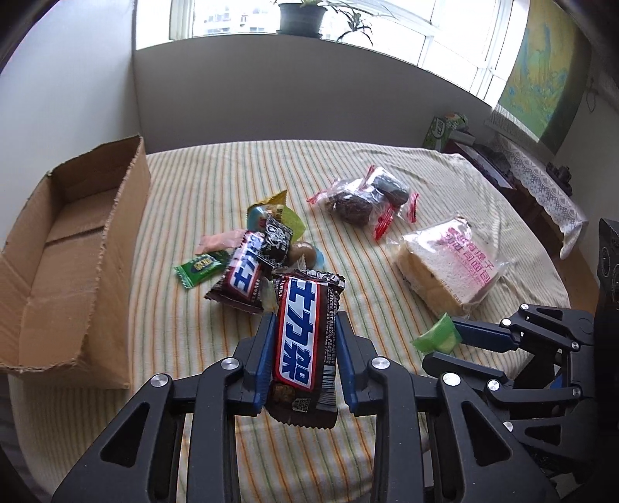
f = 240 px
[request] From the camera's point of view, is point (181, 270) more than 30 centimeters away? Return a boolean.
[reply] False
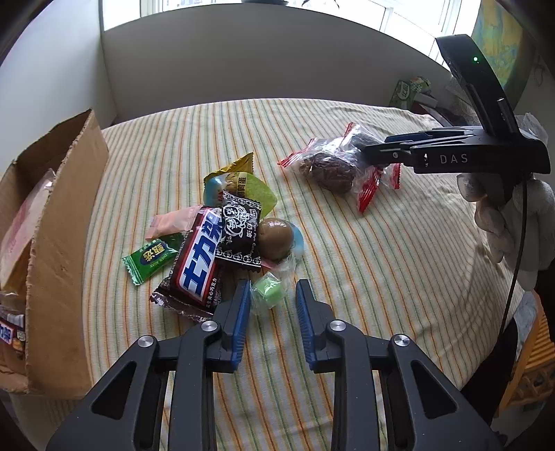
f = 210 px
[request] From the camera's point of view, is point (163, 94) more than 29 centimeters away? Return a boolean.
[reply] True
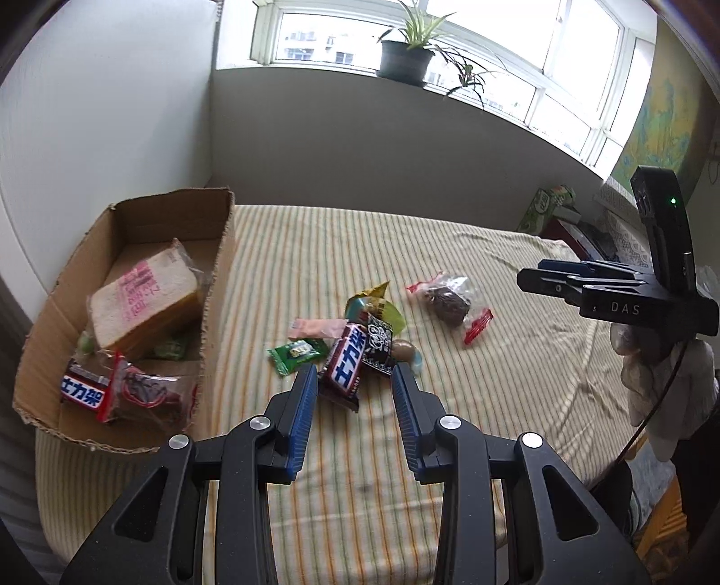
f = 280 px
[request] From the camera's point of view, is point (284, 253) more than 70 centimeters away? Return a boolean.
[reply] False
